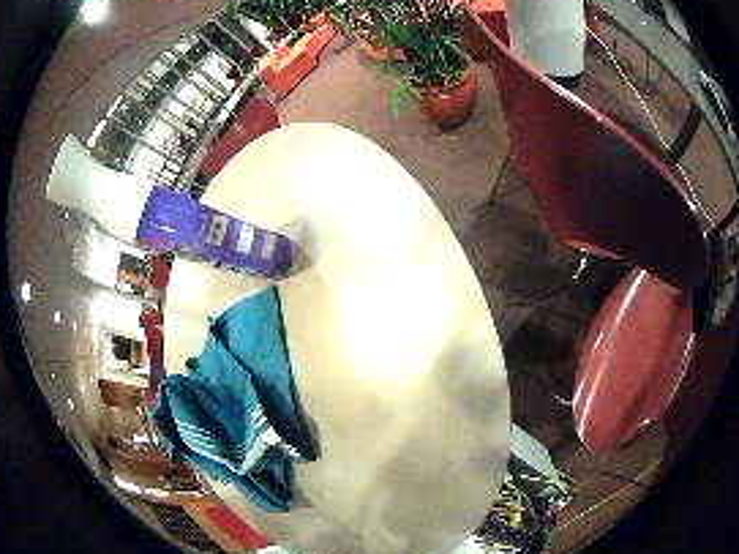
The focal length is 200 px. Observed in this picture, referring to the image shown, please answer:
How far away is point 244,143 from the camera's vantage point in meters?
0.616

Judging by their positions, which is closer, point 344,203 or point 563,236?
point 344,203

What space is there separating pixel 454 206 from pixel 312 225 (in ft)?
3.008

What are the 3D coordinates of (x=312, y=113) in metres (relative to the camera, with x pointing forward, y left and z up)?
(1.846, 0.708, 1.847)

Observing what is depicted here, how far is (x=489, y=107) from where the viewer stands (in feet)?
2.774

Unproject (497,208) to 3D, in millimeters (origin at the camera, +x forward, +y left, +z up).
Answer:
(818, -605, 297)

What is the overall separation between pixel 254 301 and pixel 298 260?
0.261 feet

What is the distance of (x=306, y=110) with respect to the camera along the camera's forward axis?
1938 millimetres

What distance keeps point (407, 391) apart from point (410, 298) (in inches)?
2.57

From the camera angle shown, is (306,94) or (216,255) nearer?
(216,255)

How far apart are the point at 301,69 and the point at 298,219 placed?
4.395 m

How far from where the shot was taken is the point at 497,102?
81.5 centimetres

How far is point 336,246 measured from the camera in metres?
0.185

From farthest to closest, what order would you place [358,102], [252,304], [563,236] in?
[358,102], [563,236], [252,304]

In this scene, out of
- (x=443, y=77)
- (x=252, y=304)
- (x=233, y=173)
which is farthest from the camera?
(x=443, y=77)

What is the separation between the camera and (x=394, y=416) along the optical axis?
0.137 m

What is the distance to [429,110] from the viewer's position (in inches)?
33.05

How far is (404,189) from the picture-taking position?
15.7cm

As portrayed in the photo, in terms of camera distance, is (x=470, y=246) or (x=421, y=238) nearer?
(x=421, y=238)

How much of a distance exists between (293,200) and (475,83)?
3.858ft

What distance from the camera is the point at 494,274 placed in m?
0.808

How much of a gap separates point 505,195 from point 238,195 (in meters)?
1.046

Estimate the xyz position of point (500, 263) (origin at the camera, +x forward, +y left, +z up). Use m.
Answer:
(0.798, -0.570, 0.038)
